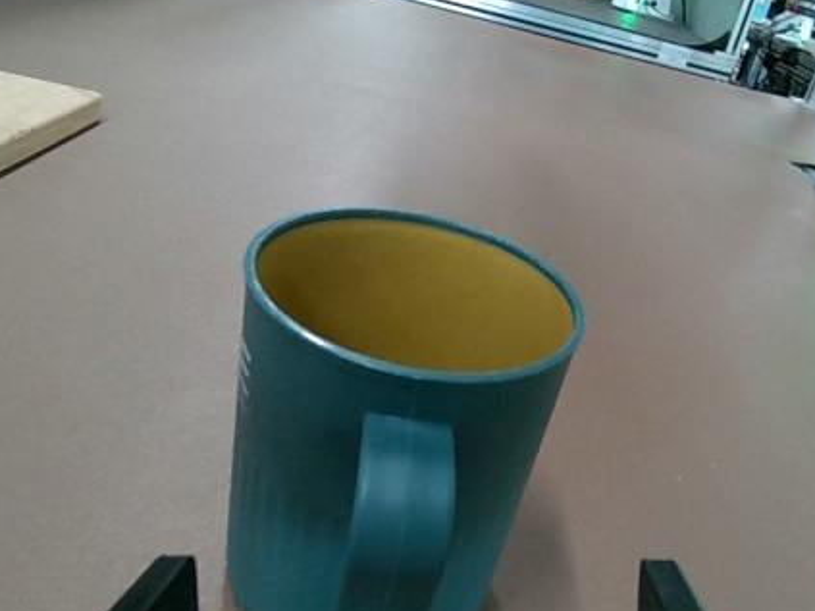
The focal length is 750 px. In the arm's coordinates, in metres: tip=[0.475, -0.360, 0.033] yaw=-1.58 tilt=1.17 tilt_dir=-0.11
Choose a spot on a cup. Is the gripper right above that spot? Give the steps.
Cup: pixel (395, 436)
Going straight down, the gripper lands at: (421, 574)
Error right in the picture ≈ -0.012 m
Error up in the picture ≈ -0.007 m (measured in the arm's xy plane; from this camera angle, the point appears above the landing spot)
Picture right, in the arm's axes = (cos(yaw), sin(yaw)) = (cos(-1.58), sin(-1.58)) = (-0.009, -1.000)
Picture up, in the arm's axes = (-sin(yaw), cos(yaw)) = (1.000, -0.009)
Move = error right × picture right + error up × picture up = -0.012 × (-0.009, -1.000) + (-0.007) × (1.000, -0.009) = (-0.007, 0.012) m
New position = tip + move = (0.475, -0.360) + (-0.007, 0.012) = (0.468, -0.348) m
Length of the move = √((-0.007)² + 0.012²) = 0.014 m
Lined up (within 0.02 m)? 0.014 < 0.02, so yes
